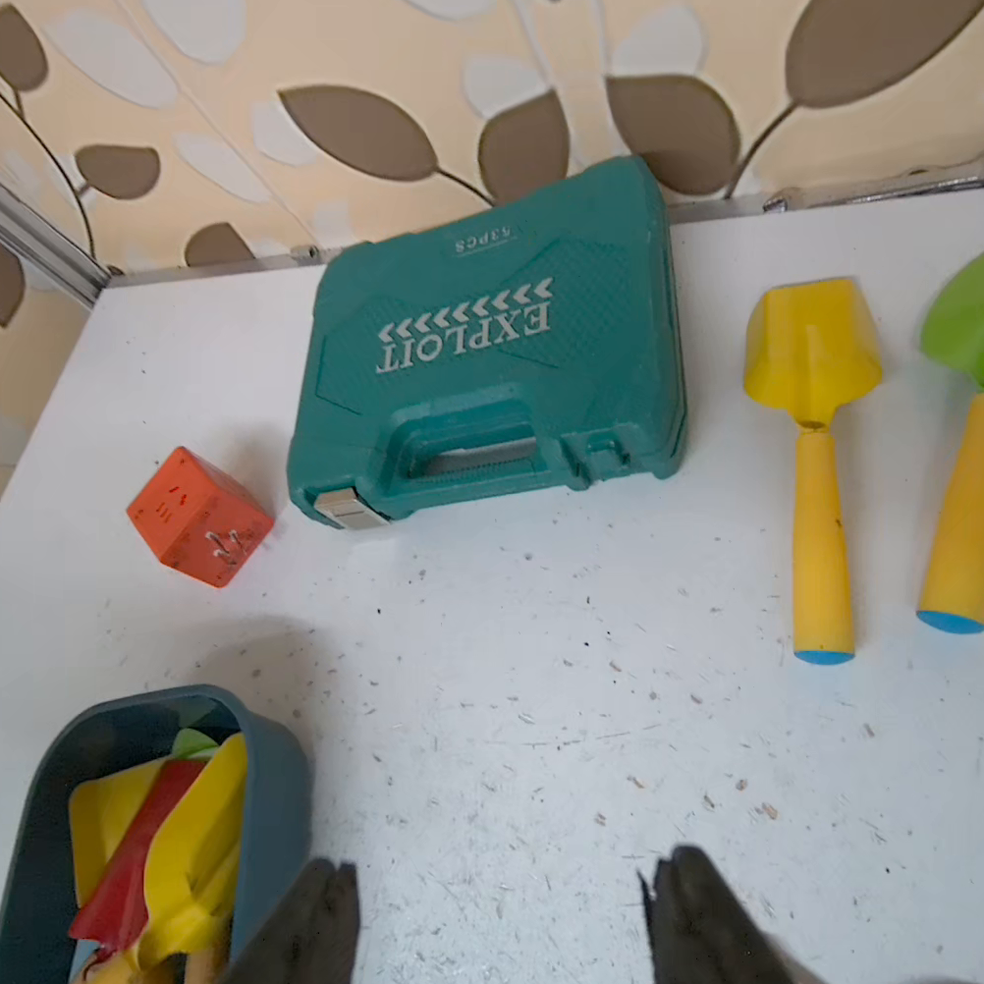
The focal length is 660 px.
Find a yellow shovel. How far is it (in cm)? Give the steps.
Position in the image: (810, 326)
Endpoints: (798, 285), (855, 642)
Size in the image = sqrt((855 - 798)^2 + (642 - 285)^2) = 362 px
Real size: about 18.5 cm
Distance from the camera = focal length * real size / size in the image = 660 * 18.5 / 362 = 33.7 cm
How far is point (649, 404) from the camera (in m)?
0.328
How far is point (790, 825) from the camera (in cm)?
29.0
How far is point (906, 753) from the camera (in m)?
0.283
